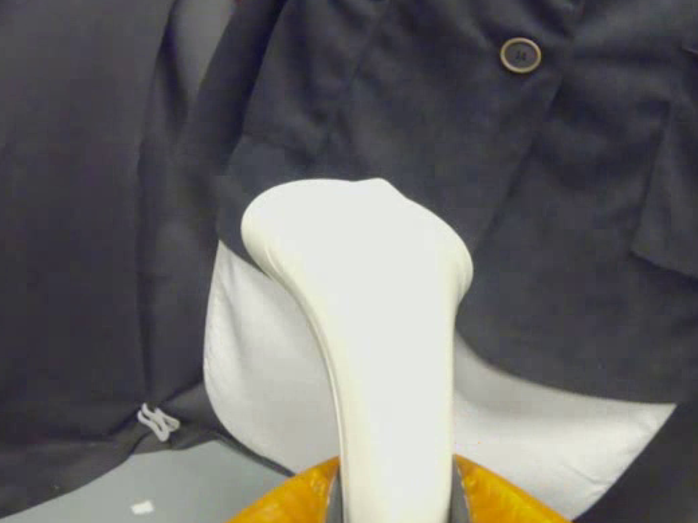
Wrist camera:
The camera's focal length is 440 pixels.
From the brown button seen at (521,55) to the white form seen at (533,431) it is 25 cm.
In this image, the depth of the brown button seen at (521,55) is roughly 20 cm.
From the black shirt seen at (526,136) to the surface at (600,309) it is 11 cm.
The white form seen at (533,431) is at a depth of 23 cm.
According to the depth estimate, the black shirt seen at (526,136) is 20 cm from the camera.
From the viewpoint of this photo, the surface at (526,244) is 21 cm away.
